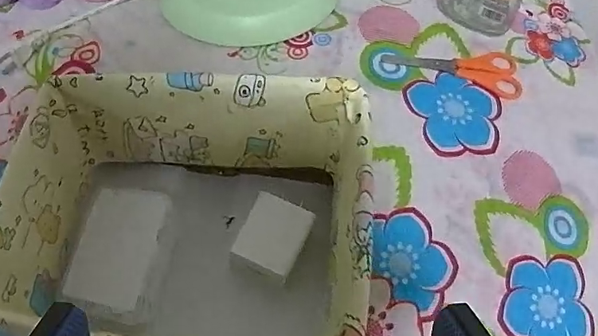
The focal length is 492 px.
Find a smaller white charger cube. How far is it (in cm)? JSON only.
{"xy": [271, 242], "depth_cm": 28.9}
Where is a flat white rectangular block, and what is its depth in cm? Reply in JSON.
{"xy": [120, 250], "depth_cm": 28.3}
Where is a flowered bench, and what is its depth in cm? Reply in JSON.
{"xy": [541, 207], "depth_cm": 32.5}
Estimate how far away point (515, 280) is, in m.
0.299
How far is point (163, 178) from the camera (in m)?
0.340
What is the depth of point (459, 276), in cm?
30.4
